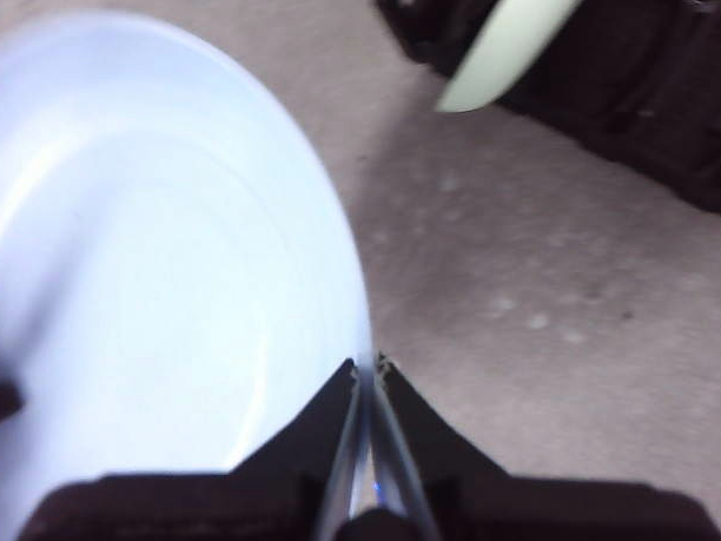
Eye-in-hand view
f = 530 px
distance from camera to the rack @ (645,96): 334 mm
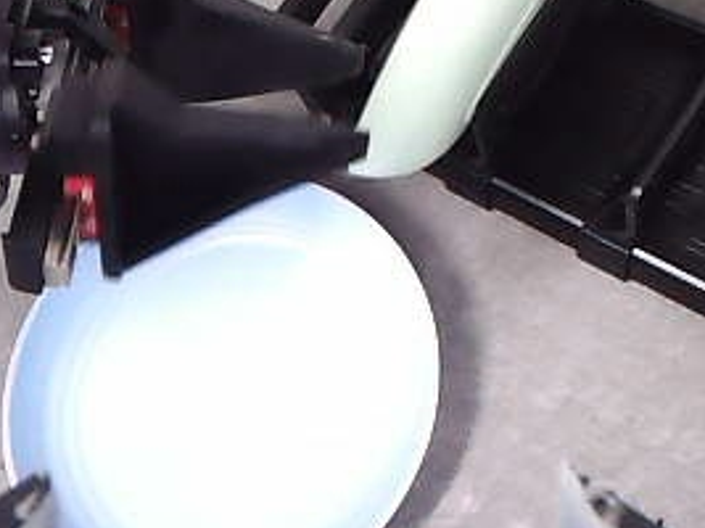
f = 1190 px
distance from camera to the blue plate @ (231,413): 525 mm
